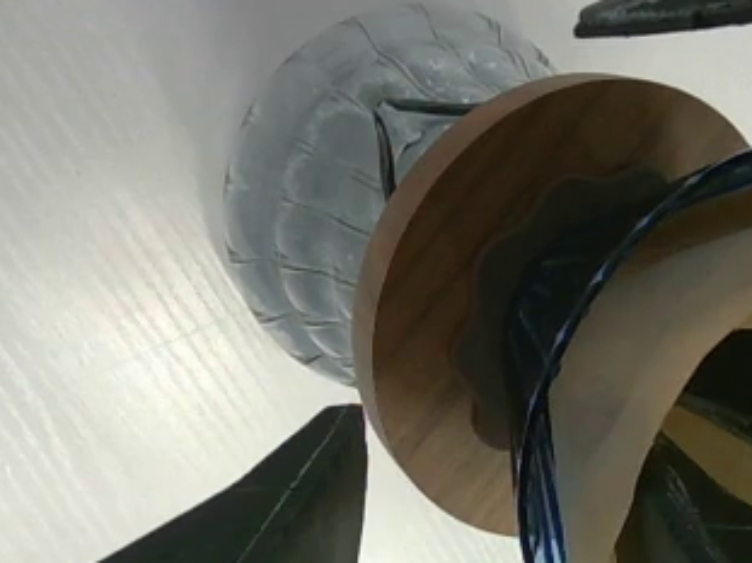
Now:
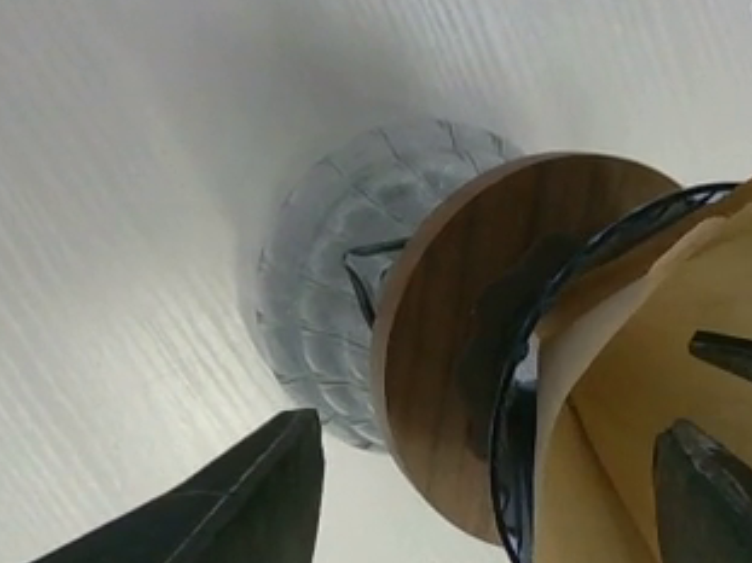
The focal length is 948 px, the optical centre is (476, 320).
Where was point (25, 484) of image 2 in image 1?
out of view
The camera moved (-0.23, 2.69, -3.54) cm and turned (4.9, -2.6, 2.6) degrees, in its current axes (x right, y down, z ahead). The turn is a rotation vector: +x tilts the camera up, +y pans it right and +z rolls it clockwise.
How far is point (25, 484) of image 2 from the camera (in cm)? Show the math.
Match in image 1: out of view, so can't triangulate
Depth by eye: about 28.5 cm
